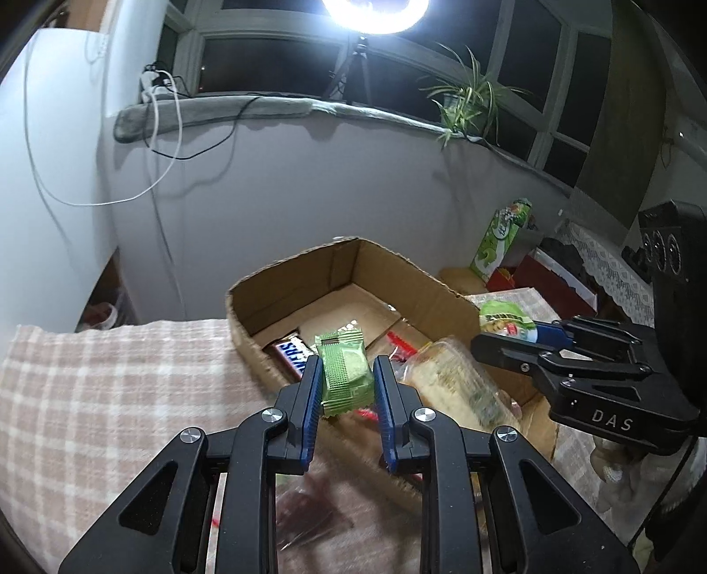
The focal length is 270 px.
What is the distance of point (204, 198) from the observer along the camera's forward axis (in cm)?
50.0

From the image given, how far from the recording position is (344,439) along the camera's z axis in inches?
4.79

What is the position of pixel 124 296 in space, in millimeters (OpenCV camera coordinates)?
(-595, 6, 540)

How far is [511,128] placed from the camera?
1.343 m

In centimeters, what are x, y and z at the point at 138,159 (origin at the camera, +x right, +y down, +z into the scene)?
(-43.3, -27.6, 38.1)

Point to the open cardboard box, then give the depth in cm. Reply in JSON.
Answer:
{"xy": [309, 270], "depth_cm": 25.4}

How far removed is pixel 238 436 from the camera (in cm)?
6.5

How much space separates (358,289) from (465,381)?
16.5 centimetres

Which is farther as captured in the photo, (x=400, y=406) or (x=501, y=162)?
(x=501, y=162)

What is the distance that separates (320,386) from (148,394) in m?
0.164

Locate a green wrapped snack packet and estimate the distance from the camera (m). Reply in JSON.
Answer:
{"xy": [345, 373], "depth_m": 0.115}

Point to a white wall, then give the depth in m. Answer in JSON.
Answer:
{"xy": [287, 186], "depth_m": 0.547}

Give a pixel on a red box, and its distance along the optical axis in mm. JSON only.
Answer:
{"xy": [553, 283], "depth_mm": 639}

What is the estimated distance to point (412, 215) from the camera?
0.701m

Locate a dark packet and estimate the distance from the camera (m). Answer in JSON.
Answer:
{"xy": [305, 517], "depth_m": 0.118}

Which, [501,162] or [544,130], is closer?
[501,162]

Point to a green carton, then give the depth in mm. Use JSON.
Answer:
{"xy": [504, 239], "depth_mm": 766}

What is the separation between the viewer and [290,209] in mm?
586

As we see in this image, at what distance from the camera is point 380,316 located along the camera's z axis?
0.279 m

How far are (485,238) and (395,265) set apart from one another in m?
0.727

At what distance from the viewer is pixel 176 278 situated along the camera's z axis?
59.4 cm

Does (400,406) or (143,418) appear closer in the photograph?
(400,406)

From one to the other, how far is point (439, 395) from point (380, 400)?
7.8cm
